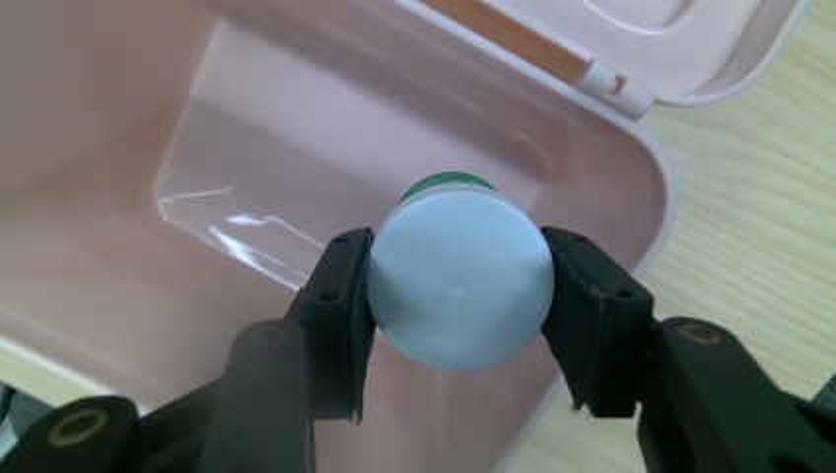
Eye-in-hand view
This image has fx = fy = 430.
Exceeds 0.8 inches in width: the small white bottle near (460, 265)? Yes or no?
Yes

Camera-to-small white bottle near (460, 265) range? Roughly is fine.
3 inches from the camera.

